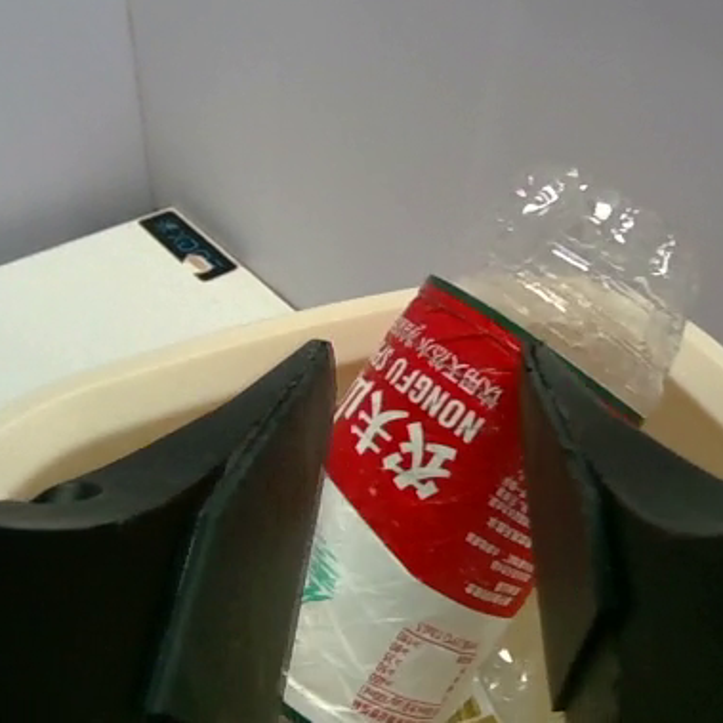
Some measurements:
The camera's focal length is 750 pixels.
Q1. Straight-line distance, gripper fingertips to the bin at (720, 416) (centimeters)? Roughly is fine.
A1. I estimate 9 centimeters.

